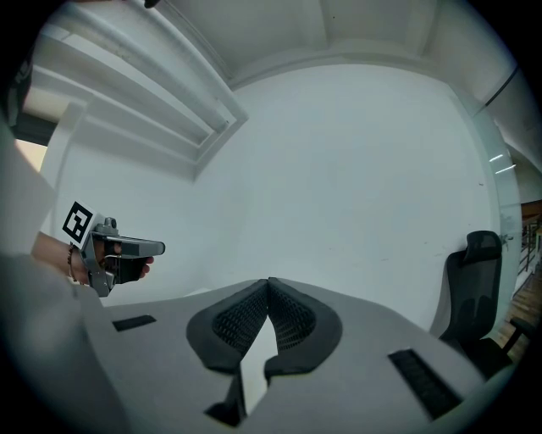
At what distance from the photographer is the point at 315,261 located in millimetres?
615

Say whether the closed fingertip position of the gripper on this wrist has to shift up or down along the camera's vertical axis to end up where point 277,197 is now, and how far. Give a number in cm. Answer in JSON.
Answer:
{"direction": "up", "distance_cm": 15.4}

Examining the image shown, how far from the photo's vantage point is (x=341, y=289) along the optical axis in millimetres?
552

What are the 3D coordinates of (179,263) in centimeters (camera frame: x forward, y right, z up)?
(82.9, -69.2, -37.1)

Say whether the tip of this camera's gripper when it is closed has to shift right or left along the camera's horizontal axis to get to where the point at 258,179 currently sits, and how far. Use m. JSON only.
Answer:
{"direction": "left", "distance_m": 0.064}

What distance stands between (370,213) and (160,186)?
1.295m

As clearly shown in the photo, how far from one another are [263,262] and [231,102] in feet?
3.477

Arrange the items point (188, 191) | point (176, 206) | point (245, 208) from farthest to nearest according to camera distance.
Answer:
point (188, 191) → point (176, 206) → point (245, 208)

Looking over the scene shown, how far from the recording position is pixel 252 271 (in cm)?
73.0

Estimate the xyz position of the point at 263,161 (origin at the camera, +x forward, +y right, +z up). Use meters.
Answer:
(0.764, -0.040, 0.335)

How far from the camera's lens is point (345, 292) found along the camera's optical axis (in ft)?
1.778

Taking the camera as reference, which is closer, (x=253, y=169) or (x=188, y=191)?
(x=253, y=169)

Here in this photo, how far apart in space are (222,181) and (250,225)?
0.393m

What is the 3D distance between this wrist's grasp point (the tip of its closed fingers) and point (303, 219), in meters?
0.577

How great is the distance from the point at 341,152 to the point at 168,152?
1.187 m

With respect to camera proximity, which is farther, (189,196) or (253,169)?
(189,196)

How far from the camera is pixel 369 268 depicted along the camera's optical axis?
51.4cm

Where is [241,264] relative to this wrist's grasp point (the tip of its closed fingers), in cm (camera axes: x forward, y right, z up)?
(65.5, -17.1, -25.4)

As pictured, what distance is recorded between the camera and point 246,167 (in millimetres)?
808

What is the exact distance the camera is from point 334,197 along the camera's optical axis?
60.5 cm

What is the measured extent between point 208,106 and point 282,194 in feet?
2.782

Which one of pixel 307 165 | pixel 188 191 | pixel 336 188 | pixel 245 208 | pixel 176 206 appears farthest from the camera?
pixel 188 191

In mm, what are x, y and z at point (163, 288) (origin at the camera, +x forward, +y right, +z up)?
(667, -744, -516)

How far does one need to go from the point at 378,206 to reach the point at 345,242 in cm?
24.4

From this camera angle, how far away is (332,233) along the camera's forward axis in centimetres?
59.8

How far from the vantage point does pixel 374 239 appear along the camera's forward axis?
520 mm
